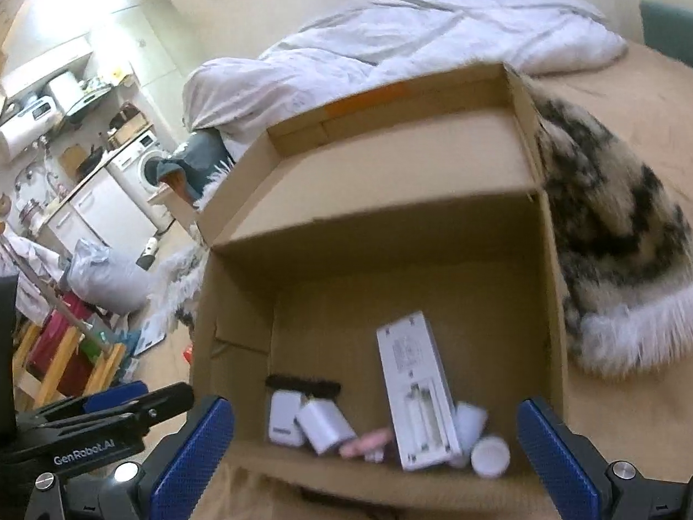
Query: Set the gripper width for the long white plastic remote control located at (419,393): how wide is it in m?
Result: 0.046
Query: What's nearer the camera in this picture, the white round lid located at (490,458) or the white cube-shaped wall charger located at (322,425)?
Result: white round lid
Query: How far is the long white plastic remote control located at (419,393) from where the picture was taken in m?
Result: 0.246
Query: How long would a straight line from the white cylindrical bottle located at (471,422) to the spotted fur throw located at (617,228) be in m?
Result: 0.202
